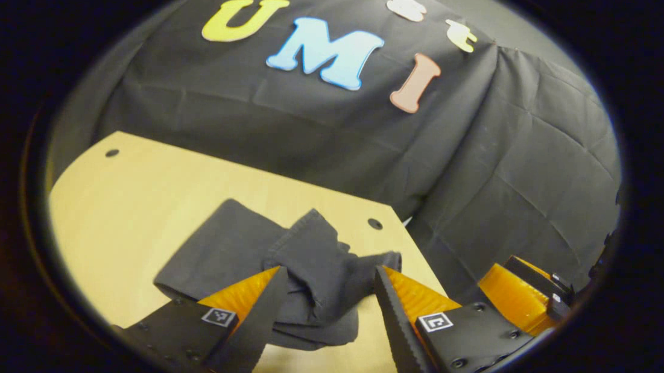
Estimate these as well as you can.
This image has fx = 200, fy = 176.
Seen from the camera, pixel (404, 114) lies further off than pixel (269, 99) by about 11.9 cm.
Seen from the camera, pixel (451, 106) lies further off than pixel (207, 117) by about 12.4 cm.
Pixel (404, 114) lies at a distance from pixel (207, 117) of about 87.6 cm.
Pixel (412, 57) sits 63.8 cm from the camera.
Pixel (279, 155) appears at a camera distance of 80.8 cm.
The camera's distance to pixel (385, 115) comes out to 78.1 cm.
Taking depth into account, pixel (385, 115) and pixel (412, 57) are 36.9 cm apart.
